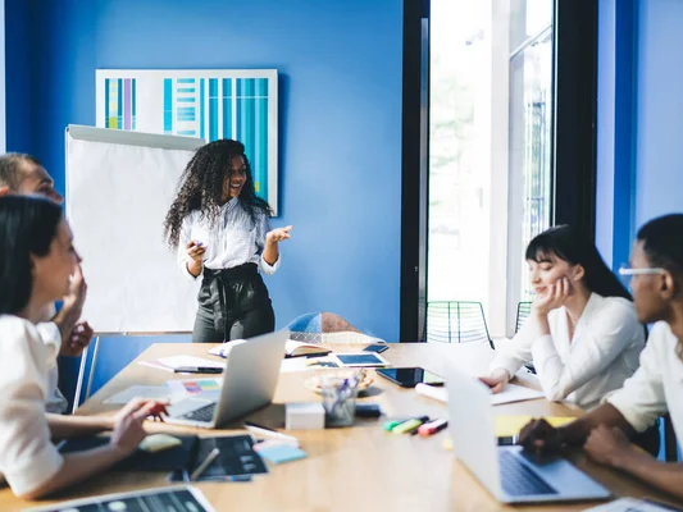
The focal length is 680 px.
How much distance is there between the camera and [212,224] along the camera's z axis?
321 centimetres

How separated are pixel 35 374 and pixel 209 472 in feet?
1.24

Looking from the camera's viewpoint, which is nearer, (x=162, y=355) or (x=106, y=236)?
(x=162, y=355)

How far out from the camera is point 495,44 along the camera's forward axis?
13.3 ft

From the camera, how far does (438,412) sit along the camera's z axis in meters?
1.76

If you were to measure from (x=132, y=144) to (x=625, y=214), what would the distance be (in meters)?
2.60

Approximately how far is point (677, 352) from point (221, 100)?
9.48ft

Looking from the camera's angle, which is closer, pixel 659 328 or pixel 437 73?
pixel 659 328

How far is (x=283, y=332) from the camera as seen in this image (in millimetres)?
1840

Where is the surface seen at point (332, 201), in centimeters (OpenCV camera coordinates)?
(-5, -31, 382)

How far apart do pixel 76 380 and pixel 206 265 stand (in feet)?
4.27

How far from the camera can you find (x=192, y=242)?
9.81 ft

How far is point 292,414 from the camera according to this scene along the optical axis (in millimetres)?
1630

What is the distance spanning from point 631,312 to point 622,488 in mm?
831

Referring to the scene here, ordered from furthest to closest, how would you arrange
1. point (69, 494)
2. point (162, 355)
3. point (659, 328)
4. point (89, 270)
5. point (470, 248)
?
point (470, 248) > point (89, 270) > point (162, 355) > point (659, 328) > point (69, 494)

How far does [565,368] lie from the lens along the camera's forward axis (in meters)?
1.92

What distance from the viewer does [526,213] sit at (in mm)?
4157

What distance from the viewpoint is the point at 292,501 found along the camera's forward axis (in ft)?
3.94

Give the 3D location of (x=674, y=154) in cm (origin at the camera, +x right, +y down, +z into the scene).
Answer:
(156, -48, 317)

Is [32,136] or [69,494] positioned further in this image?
[32,136]

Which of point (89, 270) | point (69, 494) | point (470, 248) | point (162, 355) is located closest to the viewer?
point (69, 494)

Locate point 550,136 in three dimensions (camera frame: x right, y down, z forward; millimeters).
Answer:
(1228, -705, 3991)

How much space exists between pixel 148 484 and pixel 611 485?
2.84 feet
